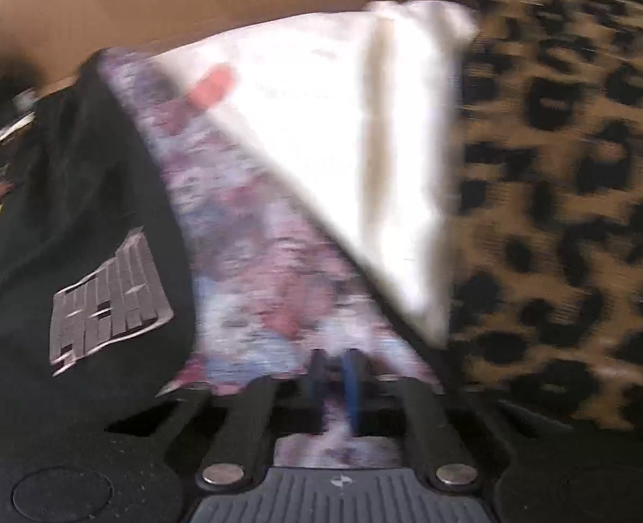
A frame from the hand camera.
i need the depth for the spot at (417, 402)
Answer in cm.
8.2 cm

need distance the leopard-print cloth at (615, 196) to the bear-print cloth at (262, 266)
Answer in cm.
14.3 cm

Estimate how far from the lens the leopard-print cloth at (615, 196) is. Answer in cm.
8.2 cm

